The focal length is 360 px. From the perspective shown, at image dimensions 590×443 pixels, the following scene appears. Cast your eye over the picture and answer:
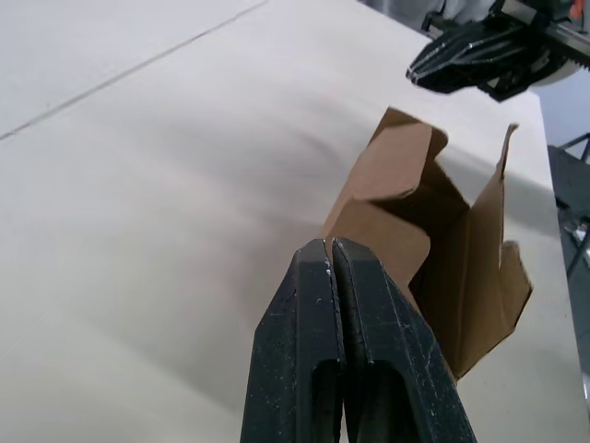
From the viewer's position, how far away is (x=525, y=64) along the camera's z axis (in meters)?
0.197

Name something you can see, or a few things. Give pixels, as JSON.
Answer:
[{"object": "box", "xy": [452, 250]}]

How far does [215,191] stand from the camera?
9.16 inches

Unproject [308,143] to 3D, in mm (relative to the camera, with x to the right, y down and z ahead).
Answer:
(11, -63, 293)

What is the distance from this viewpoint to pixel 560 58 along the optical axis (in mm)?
195

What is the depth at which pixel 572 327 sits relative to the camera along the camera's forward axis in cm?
25.9

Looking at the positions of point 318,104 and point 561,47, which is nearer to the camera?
point 561,47

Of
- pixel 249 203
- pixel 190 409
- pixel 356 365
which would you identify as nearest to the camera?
pixel 356 365

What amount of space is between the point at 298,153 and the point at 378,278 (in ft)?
0.724

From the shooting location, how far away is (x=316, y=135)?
303mm

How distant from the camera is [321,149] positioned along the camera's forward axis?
293mm

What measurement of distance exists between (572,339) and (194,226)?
0.877 feet

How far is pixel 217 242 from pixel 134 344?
0.230 ft

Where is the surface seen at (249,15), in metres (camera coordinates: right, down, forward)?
(-0.051, -0.234, 0.407)

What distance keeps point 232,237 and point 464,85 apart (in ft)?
0.497

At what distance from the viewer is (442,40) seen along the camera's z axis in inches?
7.44

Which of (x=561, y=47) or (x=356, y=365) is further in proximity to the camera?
(x=561, y=47)

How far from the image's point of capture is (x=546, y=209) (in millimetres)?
357
